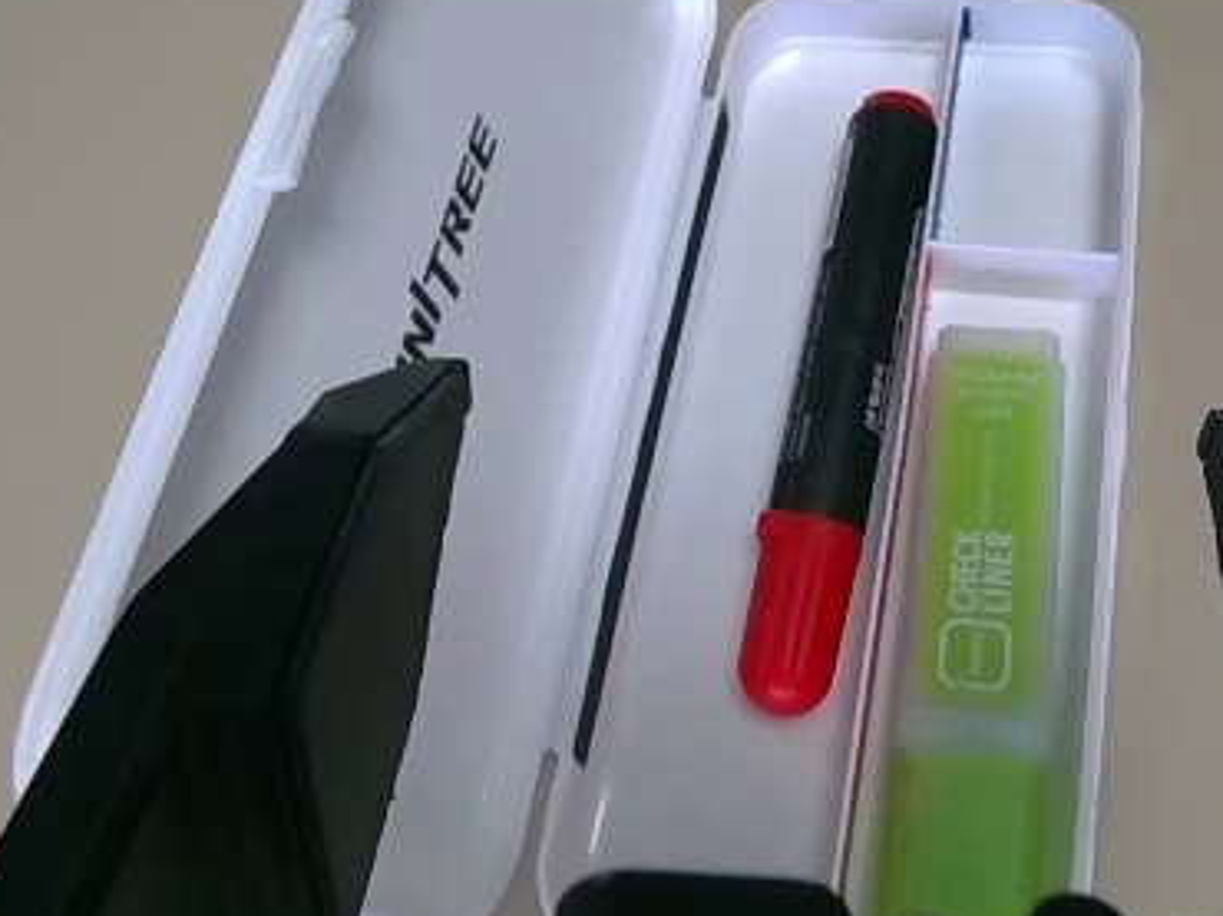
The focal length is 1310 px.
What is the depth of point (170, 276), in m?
0.30
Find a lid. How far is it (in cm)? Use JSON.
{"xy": [371, 312], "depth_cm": 20.0}
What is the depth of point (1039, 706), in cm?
21.2
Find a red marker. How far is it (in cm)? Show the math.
Position in the image: (828, 415)
Edge pixels: (795, 395), (885, 413)
Apparent size = √((885 − 795)² + (413 − 395)²) = 92 px
Physical size ≈ 1.7 cm
Depth = focal length × physical size ÷ apparent size = 1310 × 1.7 ÷ 92 = 24.2 cm
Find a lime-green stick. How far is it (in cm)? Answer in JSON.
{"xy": [980, 639], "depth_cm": 21.7}
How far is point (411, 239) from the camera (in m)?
0.21
